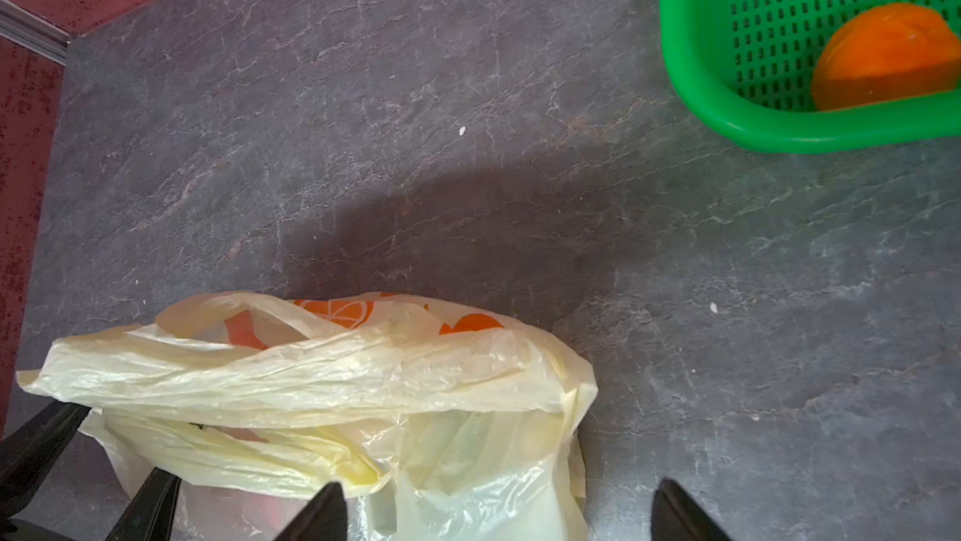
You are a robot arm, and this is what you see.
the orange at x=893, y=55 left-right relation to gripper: Right.
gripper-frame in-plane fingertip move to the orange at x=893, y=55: 20.6 cm right; 8.4 cm up.
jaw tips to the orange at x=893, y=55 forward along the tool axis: 17.1 cm.
